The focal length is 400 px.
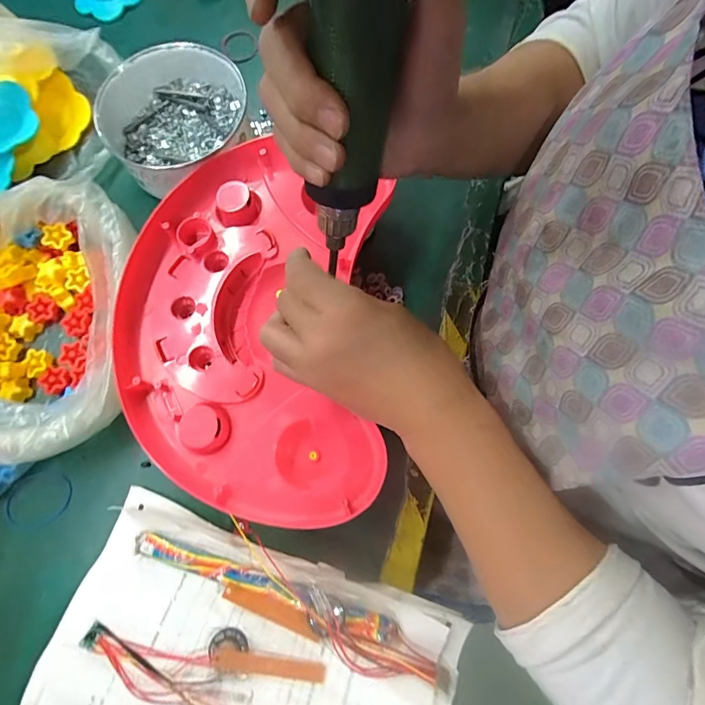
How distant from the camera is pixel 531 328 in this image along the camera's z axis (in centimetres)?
24.3

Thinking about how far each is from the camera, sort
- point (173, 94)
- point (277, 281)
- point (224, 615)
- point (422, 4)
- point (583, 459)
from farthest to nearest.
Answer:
1. point (173, 94)
2. point (277, 281)
3. point (224, 615)
4. point (583, 459)
5. point (422, 4)

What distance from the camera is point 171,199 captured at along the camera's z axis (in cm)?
37.0

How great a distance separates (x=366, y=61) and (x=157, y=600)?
373mm

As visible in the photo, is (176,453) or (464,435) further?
(176,453)

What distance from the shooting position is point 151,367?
35.3 centimetres

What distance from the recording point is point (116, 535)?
0.311 metres

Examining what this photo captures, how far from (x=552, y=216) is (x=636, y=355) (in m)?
0.095

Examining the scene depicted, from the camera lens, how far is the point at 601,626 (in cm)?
19.0

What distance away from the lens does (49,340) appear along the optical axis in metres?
0.375

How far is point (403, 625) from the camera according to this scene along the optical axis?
11.59 inches

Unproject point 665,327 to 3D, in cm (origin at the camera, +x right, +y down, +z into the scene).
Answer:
(12.5, -0.9, 17.1)

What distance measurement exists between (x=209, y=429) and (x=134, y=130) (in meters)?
0.339

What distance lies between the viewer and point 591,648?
188mm

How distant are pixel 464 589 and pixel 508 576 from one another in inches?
7.96

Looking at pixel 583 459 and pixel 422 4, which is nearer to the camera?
pixel 422 4

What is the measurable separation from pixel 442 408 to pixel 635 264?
0.355 feet

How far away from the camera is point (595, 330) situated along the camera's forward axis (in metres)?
0.201

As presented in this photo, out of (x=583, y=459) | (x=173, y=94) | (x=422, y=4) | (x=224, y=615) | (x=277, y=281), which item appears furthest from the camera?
(x=173, y=94)

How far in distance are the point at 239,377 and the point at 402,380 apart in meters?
0.167

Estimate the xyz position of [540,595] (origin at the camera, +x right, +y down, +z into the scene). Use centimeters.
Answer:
(9.6, 12.6, 20.3)

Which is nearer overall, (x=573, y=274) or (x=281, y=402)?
(x=573, y=274)

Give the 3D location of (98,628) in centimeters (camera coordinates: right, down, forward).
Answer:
(-18.7, 20.3, 27.0)
